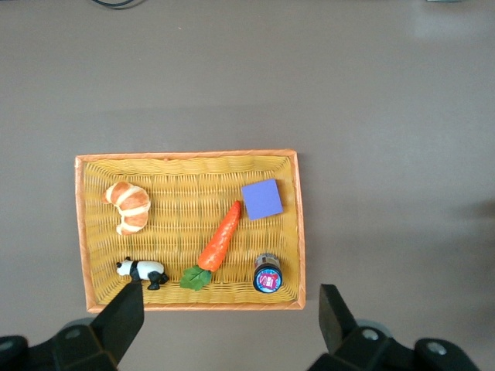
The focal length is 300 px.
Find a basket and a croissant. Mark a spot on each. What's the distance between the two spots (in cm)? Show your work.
Basket: at (193, 187), depth ≈ 58.4 cm
Croissant: at (128, 197), depth ≈ 53.9 cm
Difference in the image plane ≈ 11.2 cm
Depth difference = 58.4 − 53.9 = 4.5 cm
Total distance = √(difference in the image plane² + depth difference²) = √(11.2² + 4.5²) = 12.1 cm
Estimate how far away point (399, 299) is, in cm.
59.0
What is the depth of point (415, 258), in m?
0.59
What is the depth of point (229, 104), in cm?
58.3
